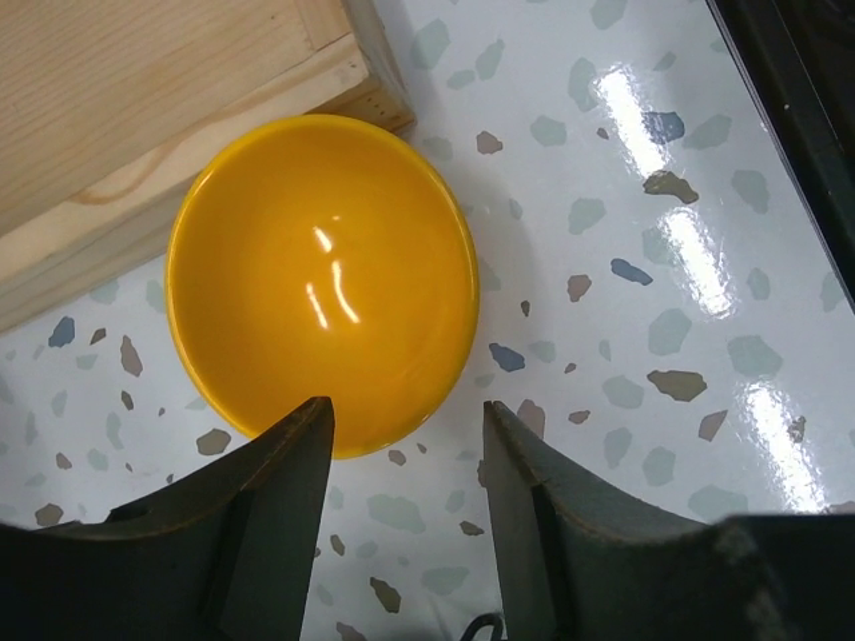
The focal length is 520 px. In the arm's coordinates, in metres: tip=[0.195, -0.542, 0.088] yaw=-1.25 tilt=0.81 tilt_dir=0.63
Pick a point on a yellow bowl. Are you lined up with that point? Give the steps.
Yellow bowl: at (322, 266)
Going straight down, the gripper lands at: (424, 398)
Gap right in the image ≈ -0.051 m
Gap up in the image ≈ 0.042 m
Image right, in the arm's axes = (cos(yaw), sin(yaw)) = (cos(-1.25), sin(-1.25)) = (0.315, -0.949)
Image up, in the arm's axes = (-sin(yaw), cos(yaw)) = (0.949, 0.315)
Move = gap right * image right + gap up * image up = -0.051 * (0.315, -0.949) + 0.042 * (0.949, 0.315) = (0.024, 0.062) m
New position = tip + move = (0.195, -0.542) + (0.024, 0.062) = (0.219, -0.480) m
Length of the move = sqrt(0.024^2 + 0.062^2) = 0.066 m
Lined up (within 0.02 m)? 0.066 >= 0.02, so no
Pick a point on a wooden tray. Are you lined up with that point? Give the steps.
Wooden tray: at (123, 94)
Going straight down, the gripper lands at: (424, 398)
Gap right in the image ≈ -0.162 m
Gap up in the image ≈ 0.123 m
Image right, in the arm's axes = (cos(yaw), sin(yaw)) = (cos(-1.25), sin(-1.25)) = (0.315, -0.949)
Image up, in the arm's axes = (-sin(yaw), cos(yaw)) = (0.949, 0.315)
Move = gap right * image right + gap up * image up = -0.162 * (0.315, -0.949) + 0.123 * (0.949, 0.315) = (0.066, 0.192) m
New position = tip + move = (0.195, -0.542) + (0.066, 0.192) = (0.261, -0.350) m
Length of the move = sqrt(0.066^2 + 0.192^2) = 0.203 m
Lined up (within 0.02 m)? 0.203 >= 0.02, so no
